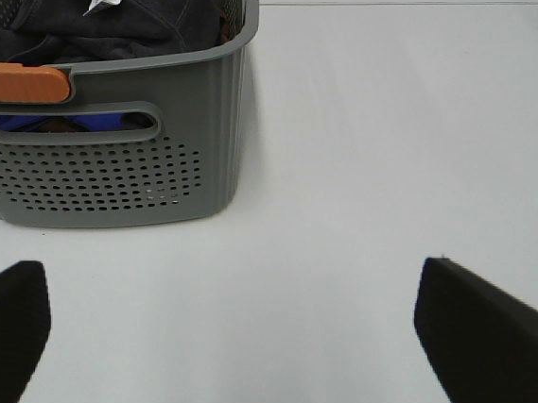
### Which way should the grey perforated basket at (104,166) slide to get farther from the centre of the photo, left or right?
left

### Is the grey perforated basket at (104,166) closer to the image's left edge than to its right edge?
yes

